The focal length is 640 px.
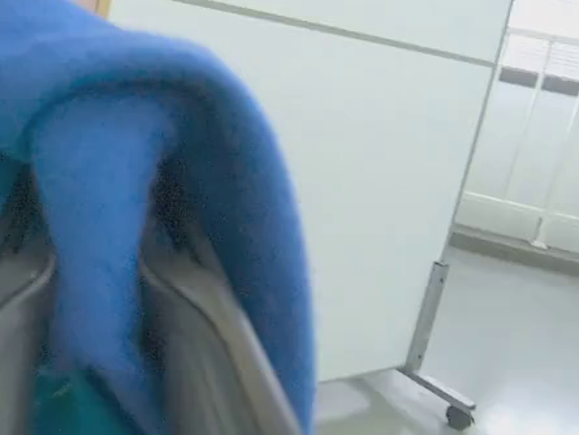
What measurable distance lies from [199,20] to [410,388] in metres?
0.993

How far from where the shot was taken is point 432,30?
52.62 inches

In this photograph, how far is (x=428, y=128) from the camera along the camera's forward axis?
4.669ft

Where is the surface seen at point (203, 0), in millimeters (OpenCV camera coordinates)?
(-135, -370, 1070)

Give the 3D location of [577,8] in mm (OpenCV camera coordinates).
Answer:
(1148, -873, 2997)

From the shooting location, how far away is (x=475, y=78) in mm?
1502

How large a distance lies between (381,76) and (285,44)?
21.7 cm

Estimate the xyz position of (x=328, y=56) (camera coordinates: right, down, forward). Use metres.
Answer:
(0.071, -0.292, 1.205)

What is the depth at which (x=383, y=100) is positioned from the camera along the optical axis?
131.0cm

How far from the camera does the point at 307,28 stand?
117.7 cm

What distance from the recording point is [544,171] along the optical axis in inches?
120.75

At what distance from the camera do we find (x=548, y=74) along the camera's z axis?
3.077 meters

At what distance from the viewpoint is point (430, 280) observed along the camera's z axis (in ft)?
5.090

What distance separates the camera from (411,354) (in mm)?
1570
